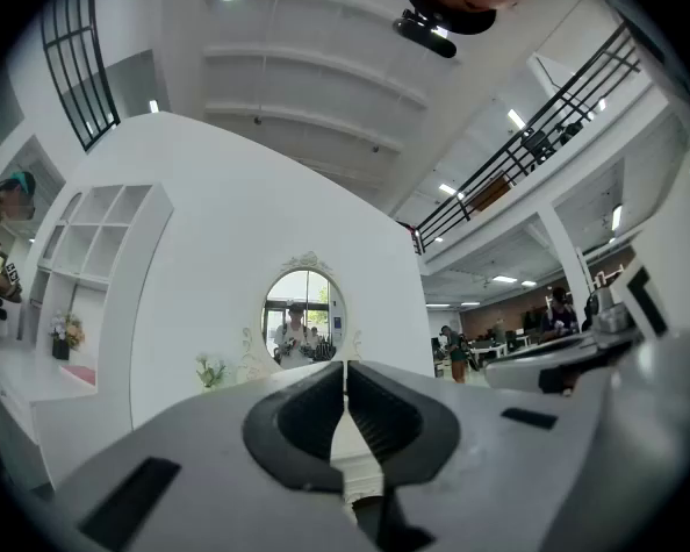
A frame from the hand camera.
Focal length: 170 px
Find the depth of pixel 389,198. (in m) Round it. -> Approx. 4.76 meters
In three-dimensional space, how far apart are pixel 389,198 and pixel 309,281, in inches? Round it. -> Approx. 183 inches
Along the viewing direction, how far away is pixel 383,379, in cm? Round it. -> Approx. 8 centimeters
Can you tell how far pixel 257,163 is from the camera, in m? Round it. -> Approx. 1.20 meters
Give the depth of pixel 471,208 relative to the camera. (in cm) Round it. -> Approx. 300 centimeters
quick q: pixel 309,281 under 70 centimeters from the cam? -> No
